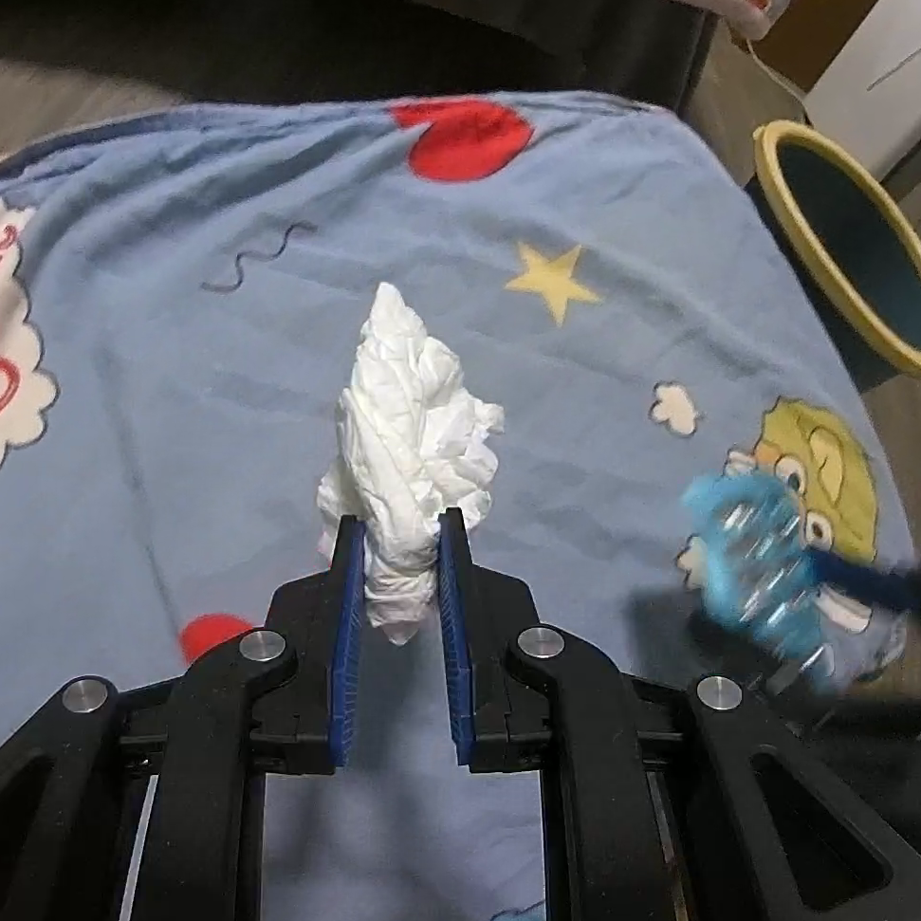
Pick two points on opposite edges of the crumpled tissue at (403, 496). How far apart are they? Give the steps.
Actual size ≈ 7.2 cm
Edge pixels: (373, 625), (441, 342)
Apparent size = sqrt((441 - 373)^2 + (625 - 342)^2) = 291 px
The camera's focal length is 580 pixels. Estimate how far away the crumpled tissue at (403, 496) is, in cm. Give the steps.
Depth = focal length * actual size / apparent size = 580 * 7.2 / 291 = 14.4 cm
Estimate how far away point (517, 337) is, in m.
0.267
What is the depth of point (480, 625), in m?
0.084
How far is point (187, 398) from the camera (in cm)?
21.6
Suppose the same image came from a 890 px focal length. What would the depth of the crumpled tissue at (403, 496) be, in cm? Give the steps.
Depth = focal length * actual size / apparent size = 890 * 7.2 / 291 = 22.0 cm
